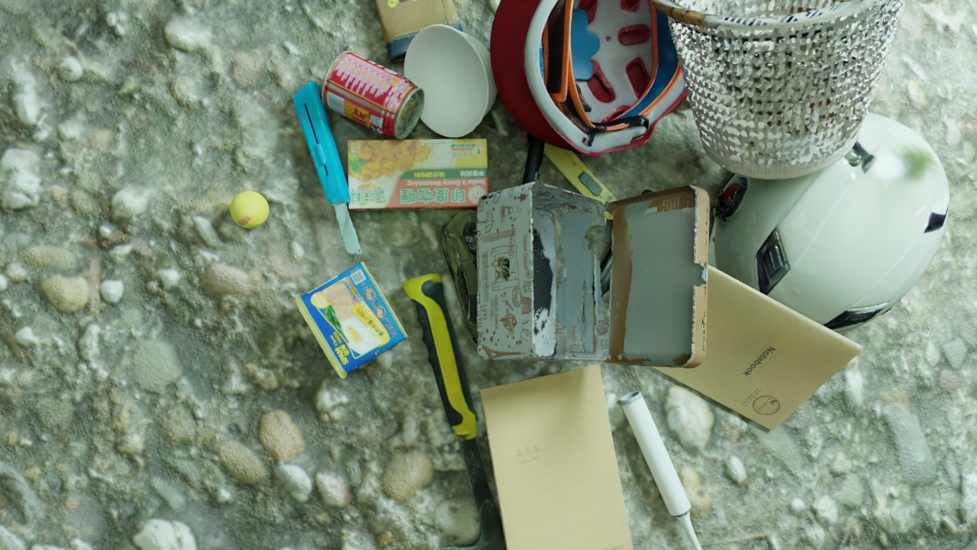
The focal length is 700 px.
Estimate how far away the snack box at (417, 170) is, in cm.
78.4
